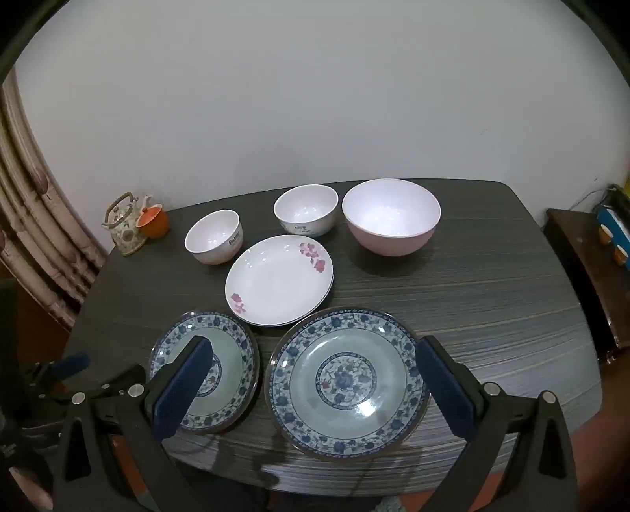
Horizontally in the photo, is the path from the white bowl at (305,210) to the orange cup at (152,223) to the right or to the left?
Left.
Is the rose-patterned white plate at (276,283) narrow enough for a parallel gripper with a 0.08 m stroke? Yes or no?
No.
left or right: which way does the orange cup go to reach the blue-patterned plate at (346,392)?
Right.
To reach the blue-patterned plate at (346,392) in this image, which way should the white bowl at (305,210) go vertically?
Down.
